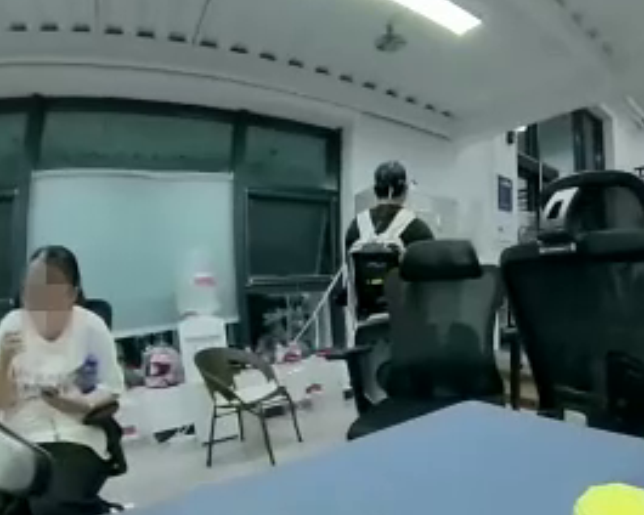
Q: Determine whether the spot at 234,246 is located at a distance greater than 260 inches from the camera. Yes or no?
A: No.
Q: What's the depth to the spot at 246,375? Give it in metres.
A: Roughly 2.520 metres from the viewpoint.
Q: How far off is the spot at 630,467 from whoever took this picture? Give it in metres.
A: 0.232 metres or so.
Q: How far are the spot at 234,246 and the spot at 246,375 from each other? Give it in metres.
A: 1.264 metres or so.
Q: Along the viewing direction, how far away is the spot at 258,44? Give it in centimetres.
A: Maybe 305.5 centimetres.
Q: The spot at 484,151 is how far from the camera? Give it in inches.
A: Maybe 171.7 inches.
